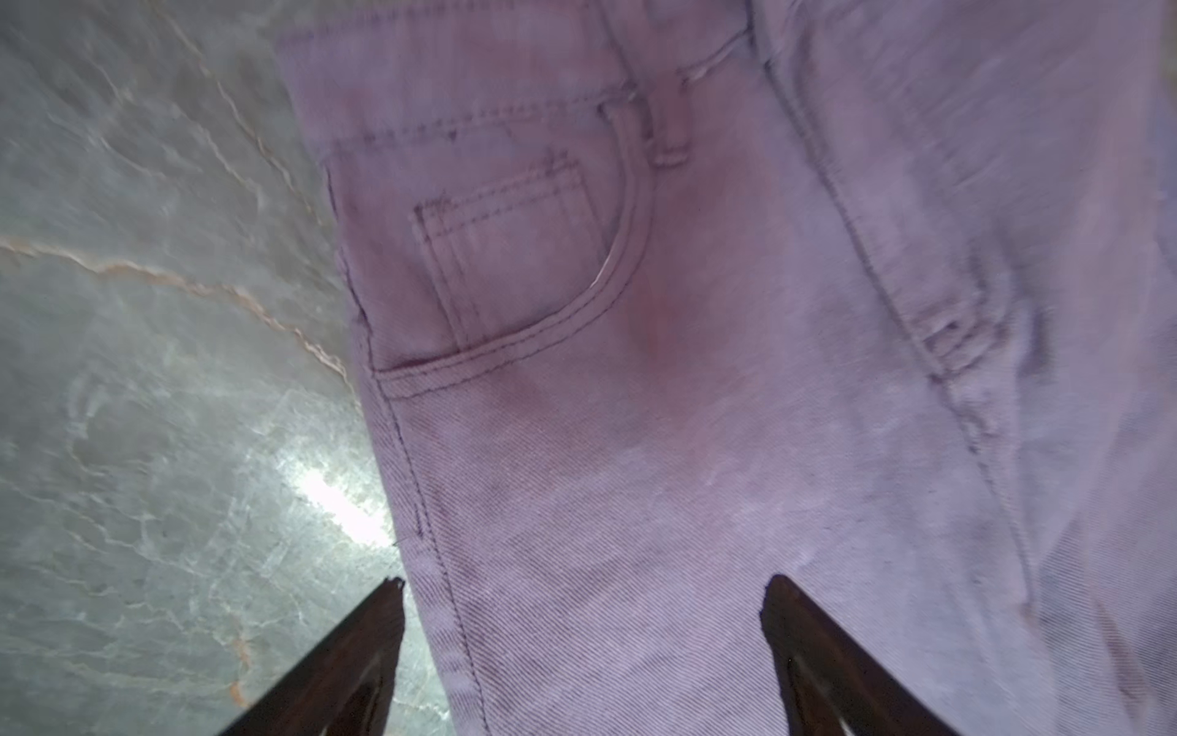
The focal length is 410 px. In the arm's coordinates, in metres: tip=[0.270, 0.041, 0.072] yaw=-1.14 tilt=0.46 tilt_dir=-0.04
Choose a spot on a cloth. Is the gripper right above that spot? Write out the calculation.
Cloth: at (758, 272)
Going straight down, the gripper lands at: (549, 498)
Error right in the picture ~ 0.078 m
Error up in the picture ~ 0.079 m
Picture right, in the arm's axes = (cos(yaw), sin(yaw)) = (cos(-1.14), sin(-1.14)) = (0.418, -0.909)
Picture up, in the arm's axes = (-sin(yaw), cos(yaw)) = (0.909, 0.418)
Move = error right * picture right + error up * picture up = 0.078 * (0.418, -0.909) + 0.079 * (0.909, 0.418) = (0.104, -0.038) m
Target = tip + move = (0.270, 0.041) + (0.104, -0.038) = (0.374, 0.003) m
Distance to move = sqrt(0.104**2 + (-0.038)**2) = 0.111 m
Lined up (within 0.02 m)? 0.111 >= 0.02, so no
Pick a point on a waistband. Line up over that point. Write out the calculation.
Waistband: at (406, 72)
Going straight down, the gripper lands at: (549, 498)
Error right in the picture ~ -0.045 m
Error up in the picture ~ 0.136 m
Picture right, in the arm's axes = (cos(yaw), sin(yaw)) = (cos(-1.14), sin(-1.14)) = (0.418, -0.909)
Picture up, in the arm's axes = (-sin(yaw), cos(yaw)) = (0.909, 0.418)
Move = error right * picture right + error up * picture up = -0.045 * (0.418, -0.909) + 0.136 * (0.909, 0.418) = (0.105, 0.098) m
Target = tip + move = (0.270, 0.041) + (0.105, 0.098) = (0.375, 0.139) m
Distance to move = sqrt(0.105**2 + 0.098**2) = 0.144 m
Already lined up (within 0.02 m)? 0.144 >= 0.02, so no
